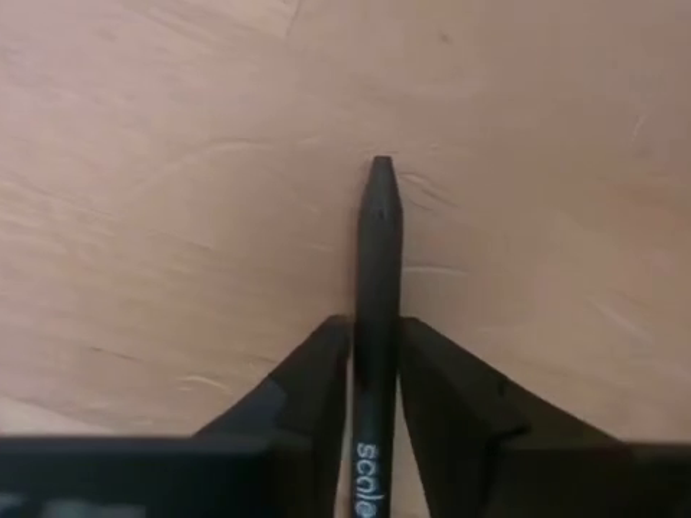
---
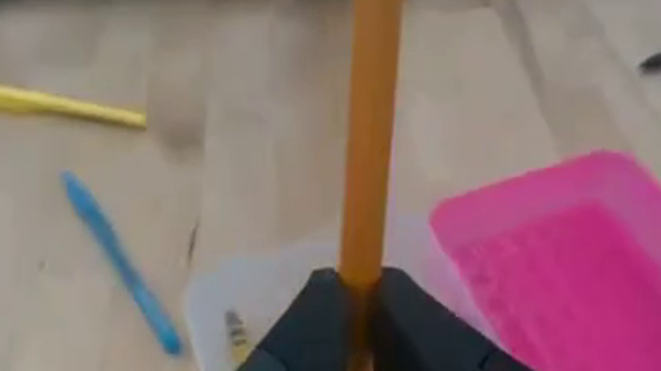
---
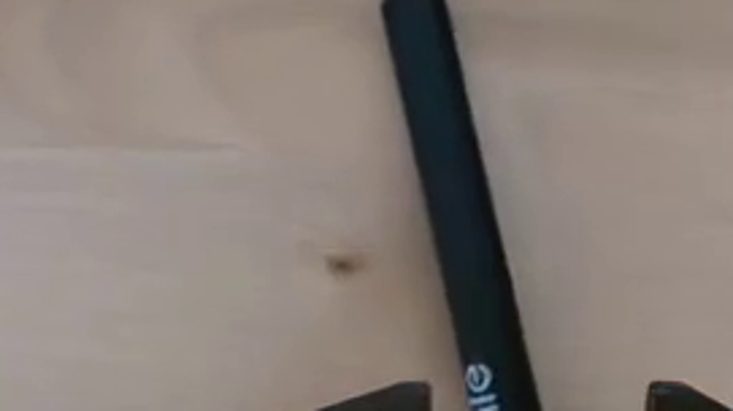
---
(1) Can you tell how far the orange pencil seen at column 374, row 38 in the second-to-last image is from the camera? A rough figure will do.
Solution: The depth is 9 centimetres.
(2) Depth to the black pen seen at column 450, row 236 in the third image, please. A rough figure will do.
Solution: Close to 13 centimetres.
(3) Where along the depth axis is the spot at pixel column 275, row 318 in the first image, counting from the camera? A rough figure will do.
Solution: The camera is 10 centimetres from the spot at pixel column 275, row 318 in the first image.
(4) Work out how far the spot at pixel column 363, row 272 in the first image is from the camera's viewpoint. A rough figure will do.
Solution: I'd say 9 centimetres.
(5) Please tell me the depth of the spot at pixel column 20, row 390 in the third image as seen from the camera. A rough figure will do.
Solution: Looks like 13 centimetres.
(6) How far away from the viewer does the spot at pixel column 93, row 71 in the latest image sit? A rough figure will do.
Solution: The spot at pixel column 93, row 71 in the latest image sits about 13 centimetres away.
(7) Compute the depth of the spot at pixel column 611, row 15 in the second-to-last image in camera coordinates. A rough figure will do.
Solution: It's 51 centimetres away.
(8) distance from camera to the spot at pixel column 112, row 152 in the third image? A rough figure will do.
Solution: 13 centimetres, roughly.
